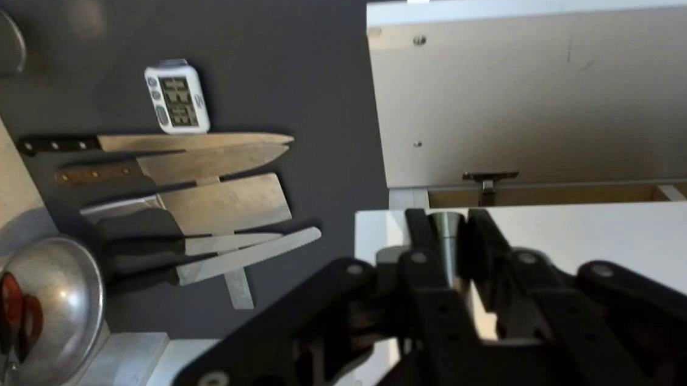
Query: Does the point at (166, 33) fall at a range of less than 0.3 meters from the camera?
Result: No
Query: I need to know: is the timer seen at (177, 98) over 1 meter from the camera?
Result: No
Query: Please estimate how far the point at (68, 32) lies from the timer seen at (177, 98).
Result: 0.142 meters
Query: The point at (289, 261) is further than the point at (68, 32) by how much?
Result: 0.161 meters
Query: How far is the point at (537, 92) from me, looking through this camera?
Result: 0.383 meters
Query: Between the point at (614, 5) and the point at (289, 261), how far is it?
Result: 0.530 meters
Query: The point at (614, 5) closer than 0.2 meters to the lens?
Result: No
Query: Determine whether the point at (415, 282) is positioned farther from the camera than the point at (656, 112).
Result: No
